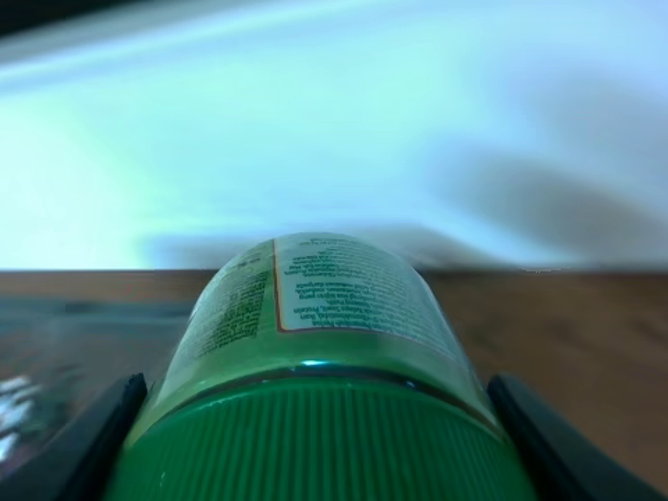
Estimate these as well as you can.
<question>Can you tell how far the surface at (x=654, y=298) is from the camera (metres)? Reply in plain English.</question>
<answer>The surface at (x=654, y=298) is at a depth of 0.509 metres.</answer>
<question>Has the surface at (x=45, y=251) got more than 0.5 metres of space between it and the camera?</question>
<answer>yes</answer>
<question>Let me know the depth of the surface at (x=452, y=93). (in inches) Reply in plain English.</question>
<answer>Seen from the camera, the surface at (x=452, y=93) lies at a depth of 14.8 inches.</answer>
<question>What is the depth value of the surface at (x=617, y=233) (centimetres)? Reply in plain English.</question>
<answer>In this image, the depth of the surface at (x=617, y=233) is roughly 49.0 centimetres.</answer>
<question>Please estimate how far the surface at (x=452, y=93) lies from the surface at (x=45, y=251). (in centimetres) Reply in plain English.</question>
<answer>The estimated distance from the surface at (x=45, y=251) to the surface at (x=452, y=93) is 73.1 centimetres.</answer>
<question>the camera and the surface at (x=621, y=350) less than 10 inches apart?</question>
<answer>no</answer>
